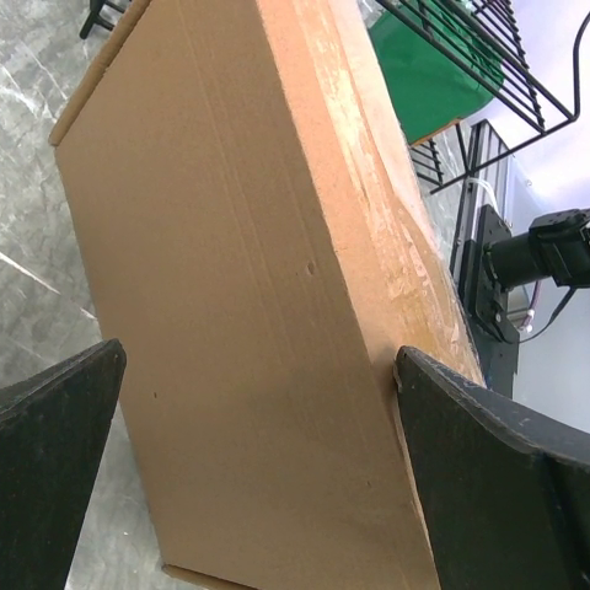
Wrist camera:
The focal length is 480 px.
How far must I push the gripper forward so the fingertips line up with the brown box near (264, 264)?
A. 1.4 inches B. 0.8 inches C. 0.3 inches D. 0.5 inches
A.
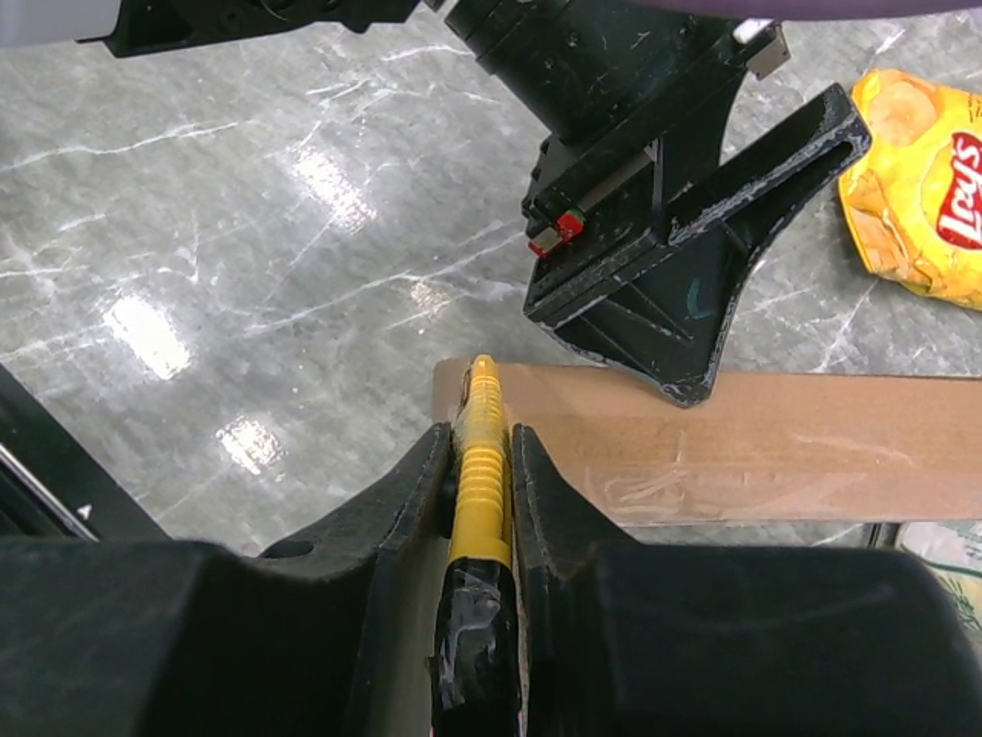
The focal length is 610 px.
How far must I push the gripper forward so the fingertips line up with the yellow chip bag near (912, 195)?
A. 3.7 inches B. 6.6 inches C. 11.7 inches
C.
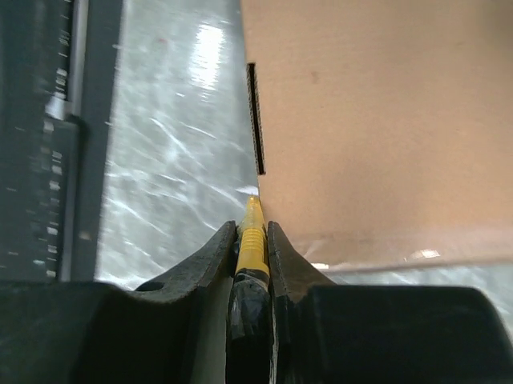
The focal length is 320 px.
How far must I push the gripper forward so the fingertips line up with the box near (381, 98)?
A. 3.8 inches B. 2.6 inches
A.
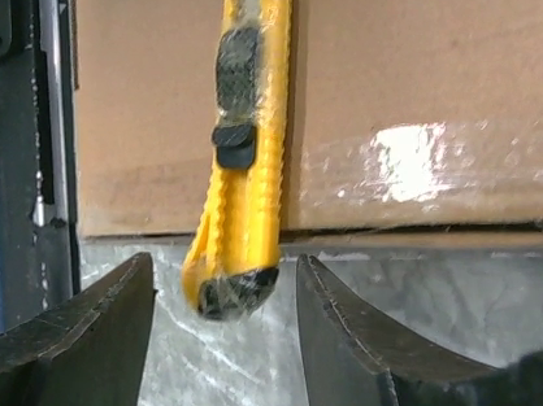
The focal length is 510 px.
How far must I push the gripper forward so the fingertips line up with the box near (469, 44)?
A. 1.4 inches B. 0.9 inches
B.
